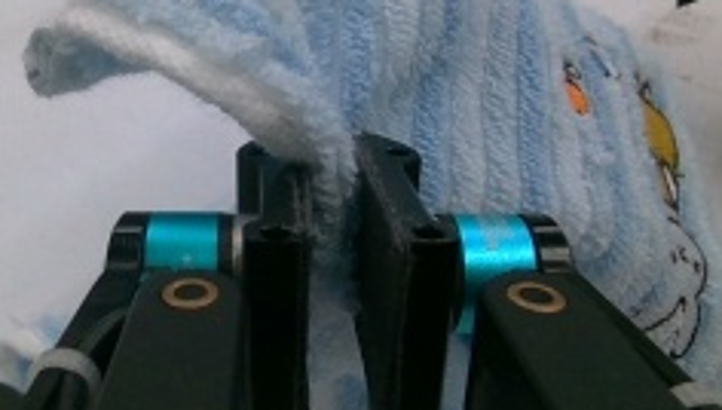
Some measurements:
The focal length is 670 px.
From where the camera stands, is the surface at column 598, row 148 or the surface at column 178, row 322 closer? The surface at column 178, row 322.
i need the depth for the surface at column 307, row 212 97 millimeters.
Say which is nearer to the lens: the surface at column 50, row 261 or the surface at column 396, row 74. The surface at column 396, row 74.
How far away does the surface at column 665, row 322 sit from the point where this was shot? 158 millimeters.
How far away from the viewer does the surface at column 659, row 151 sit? 176 millimeters.
